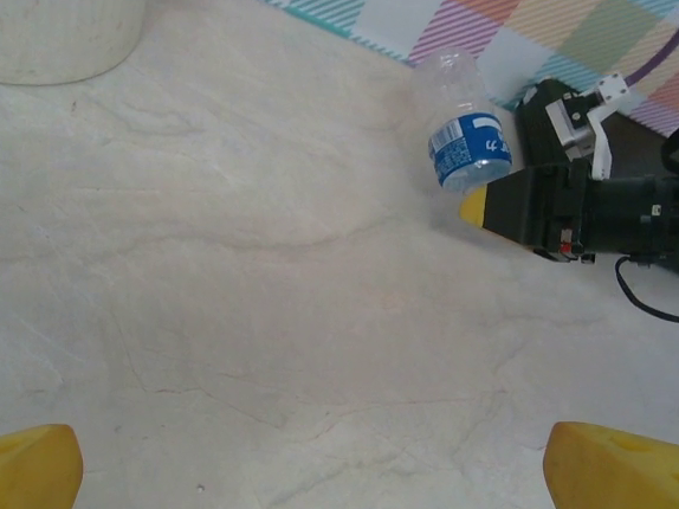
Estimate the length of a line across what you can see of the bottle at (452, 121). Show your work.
Real size ≈ 6.6 cm
Opposite edges: (425, 131), (492, 107)
Size in pixels = √((492 − 425)² + (131 − 107)²) = 71 px
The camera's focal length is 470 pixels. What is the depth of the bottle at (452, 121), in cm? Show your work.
Depth = focal length × real size ÷ size in pixels = 470 × 6.6 ÷ 71 = 43.7 cm
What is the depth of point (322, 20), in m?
0.602
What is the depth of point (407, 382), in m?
0.370
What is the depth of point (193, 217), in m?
0.368
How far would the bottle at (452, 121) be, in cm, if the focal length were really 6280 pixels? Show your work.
Depth = focal length × real size ÷ size in pixels = 6280 × 6.6 ÷ 71 = 583.8 cm
